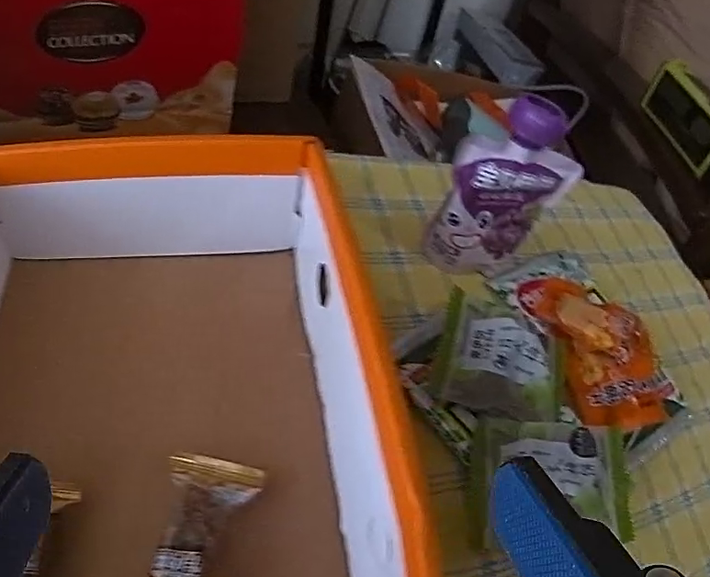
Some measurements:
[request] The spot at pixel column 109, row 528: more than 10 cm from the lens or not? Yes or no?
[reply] Yes.
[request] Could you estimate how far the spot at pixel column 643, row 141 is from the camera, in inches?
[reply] I'd estimate 25.9 in.
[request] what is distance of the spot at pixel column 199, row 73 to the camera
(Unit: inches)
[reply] Approximately 22.7 in.
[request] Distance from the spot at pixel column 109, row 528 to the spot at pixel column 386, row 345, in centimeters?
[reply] 13.2 cm or so.
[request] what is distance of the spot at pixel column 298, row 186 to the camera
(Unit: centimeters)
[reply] Somewhere near 27.6 cm.
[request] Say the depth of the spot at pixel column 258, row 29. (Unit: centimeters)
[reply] It's about 64.2 cm away.
